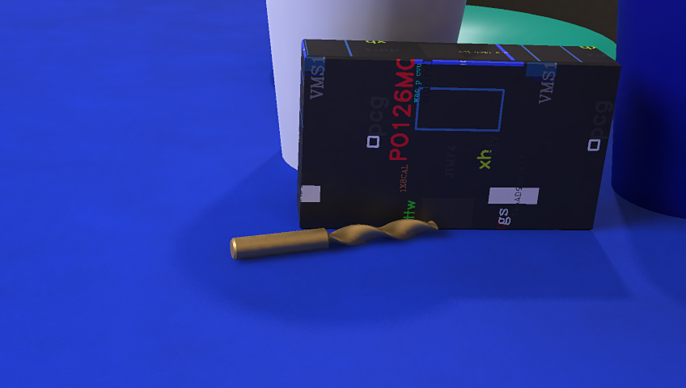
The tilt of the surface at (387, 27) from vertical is 7 degrees.
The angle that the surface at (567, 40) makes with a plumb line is 61 degrees.
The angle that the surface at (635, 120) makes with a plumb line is 7 degrees.
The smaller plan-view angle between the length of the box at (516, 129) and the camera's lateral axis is 5 degrees.
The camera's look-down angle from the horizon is 23 degrees.
